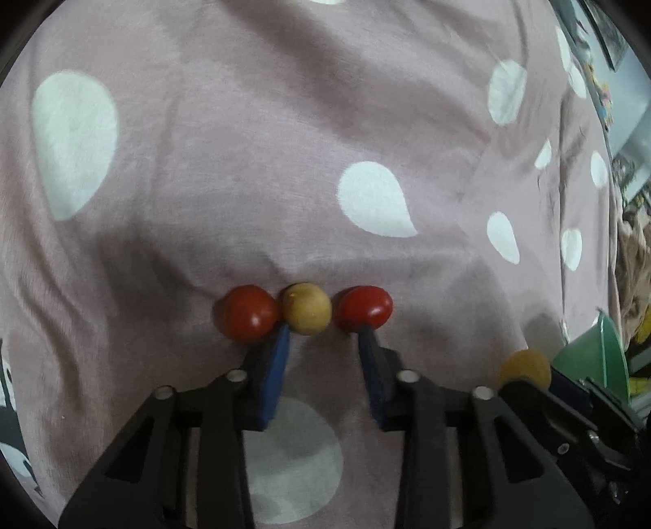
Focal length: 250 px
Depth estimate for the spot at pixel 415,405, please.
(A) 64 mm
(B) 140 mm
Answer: (A)
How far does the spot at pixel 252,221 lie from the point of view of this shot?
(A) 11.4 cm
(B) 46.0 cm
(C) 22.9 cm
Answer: (A)
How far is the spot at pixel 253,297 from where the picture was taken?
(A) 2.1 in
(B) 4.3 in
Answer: (B)
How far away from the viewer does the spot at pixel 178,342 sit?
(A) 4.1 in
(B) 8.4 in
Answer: (A)
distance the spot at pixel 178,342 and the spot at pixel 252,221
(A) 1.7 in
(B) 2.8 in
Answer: (B)
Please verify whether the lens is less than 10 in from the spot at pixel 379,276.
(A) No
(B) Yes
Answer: (B)
